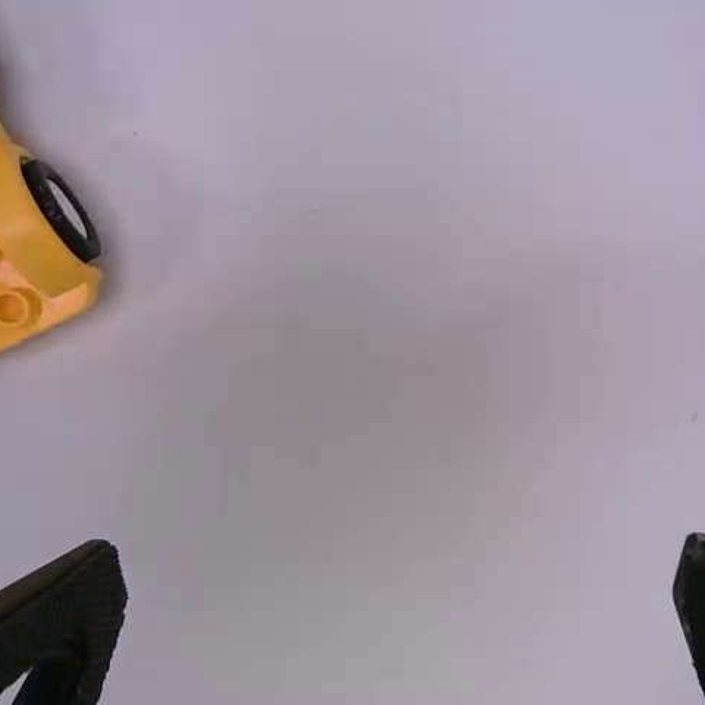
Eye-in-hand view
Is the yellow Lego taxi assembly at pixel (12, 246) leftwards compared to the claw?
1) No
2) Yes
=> 2) Yes
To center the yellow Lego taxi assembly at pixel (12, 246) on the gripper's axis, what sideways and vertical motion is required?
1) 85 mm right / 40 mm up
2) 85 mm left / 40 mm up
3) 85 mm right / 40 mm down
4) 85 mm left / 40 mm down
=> 2) 85 mm left / 40 mm up
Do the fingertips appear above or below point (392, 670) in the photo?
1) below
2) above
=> 2) above
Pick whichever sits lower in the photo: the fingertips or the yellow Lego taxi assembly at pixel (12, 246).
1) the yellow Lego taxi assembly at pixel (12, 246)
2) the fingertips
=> 2) the fingertips
